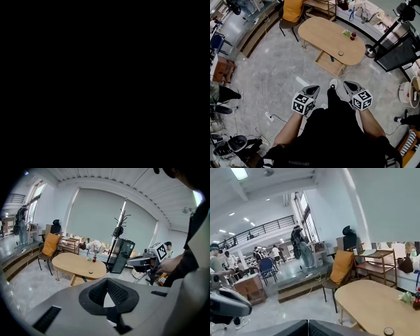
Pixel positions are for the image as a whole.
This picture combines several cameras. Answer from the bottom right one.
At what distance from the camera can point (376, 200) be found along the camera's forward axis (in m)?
1.528

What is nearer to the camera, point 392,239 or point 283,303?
point 392,239

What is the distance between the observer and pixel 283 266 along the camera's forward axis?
3.600m

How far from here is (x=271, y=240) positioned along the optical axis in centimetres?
369.3

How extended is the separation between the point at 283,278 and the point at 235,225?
8.967 feet

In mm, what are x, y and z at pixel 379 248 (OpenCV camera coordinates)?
(1397, -122, 1994)

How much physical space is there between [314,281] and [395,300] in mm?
2047

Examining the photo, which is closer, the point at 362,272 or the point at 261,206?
the point at 362,272

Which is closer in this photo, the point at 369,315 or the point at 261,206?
the point at 369,315

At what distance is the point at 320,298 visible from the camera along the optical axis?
1.816 m

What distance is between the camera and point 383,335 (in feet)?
1.264

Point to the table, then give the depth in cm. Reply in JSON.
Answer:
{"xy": [389, 304], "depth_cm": 60.3}

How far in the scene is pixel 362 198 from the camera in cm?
181.5

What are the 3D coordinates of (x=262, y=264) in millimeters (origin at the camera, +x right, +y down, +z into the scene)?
(-1642, 363, 2894)

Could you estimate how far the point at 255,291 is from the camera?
2213mm

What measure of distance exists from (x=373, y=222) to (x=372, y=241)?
398mm

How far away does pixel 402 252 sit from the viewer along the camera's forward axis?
1.451 meters

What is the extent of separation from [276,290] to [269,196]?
101.72 inches
